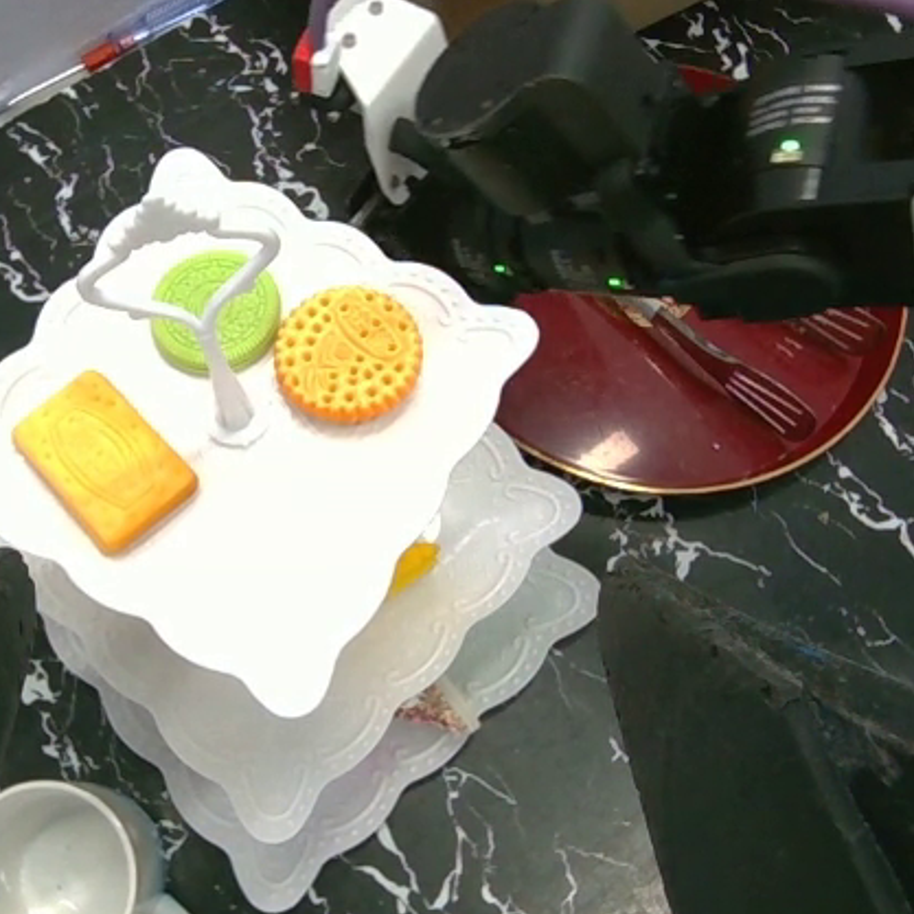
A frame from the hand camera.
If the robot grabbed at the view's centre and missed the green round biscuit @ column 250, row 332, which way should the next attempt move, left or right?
left
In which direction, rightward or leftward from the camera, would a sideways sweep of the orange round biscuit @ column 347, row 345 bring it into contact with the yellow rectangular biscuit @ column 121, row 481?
leftward
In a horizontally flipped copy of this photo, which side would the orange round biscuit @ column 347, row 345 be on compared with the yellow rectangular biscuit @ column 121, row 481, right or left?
left
